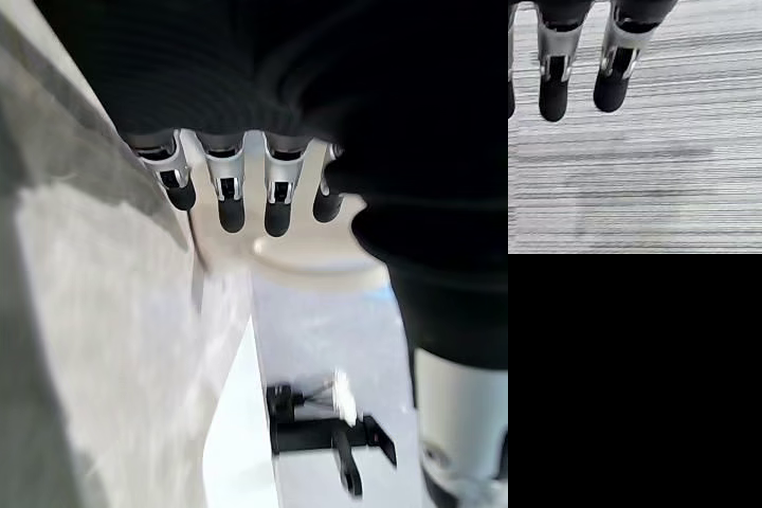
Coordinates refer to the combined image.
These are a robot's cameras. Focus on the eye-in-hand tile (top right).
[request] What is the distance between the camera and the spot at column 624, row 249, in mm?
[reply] Approximately 571 millimetres.
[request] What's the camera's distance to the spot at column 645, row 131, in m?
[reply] Approximately 0.655 metres.
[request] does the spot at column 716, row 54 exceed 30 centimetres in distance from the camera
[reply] Yes.
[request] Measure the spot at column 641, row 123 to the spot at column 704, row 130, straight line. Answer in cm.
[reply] Approximately 9.6 centimetres.
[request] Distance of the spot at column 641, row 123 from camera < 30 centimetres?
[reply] No.
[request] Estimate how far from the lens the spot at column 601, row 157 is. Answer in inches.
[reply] Approximately 24.7 inches.
